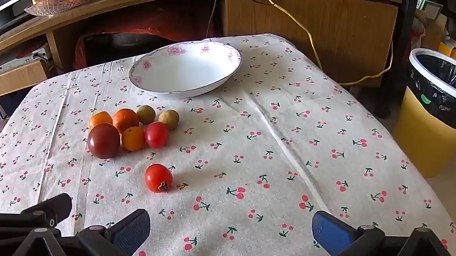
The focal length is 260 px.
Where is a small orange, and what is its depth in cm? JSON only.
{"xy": [133, 135], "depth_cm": 27.9}
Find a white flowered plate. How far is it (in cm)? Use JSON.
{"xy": [187, 68], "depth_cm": 41.2}
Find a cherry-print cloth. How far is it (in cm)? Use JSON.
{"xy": [273, 148], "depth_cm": 28.4}
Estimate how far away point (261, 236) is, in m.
0.206
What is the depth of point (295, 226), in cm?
21.1
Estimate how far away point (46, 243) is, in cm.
6.4
